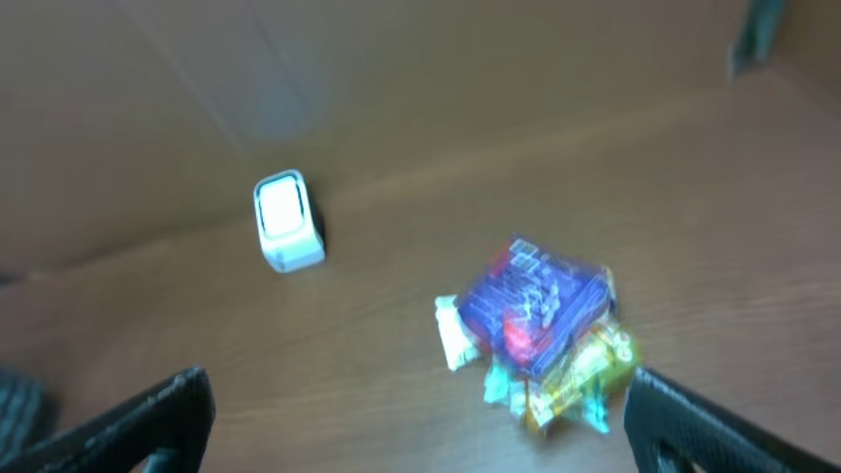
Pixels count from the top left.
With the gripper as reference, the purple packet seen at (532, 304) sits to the right.
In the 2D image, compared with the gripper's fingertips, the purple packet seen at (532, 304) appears higher.
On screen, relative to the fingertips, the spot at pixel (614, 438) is lower.
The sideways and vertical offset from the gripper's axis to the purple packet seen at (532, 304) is 0.117 m right and 0.176 m down.
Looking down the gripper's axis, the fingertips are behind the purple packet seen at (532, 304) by 0.298 m.
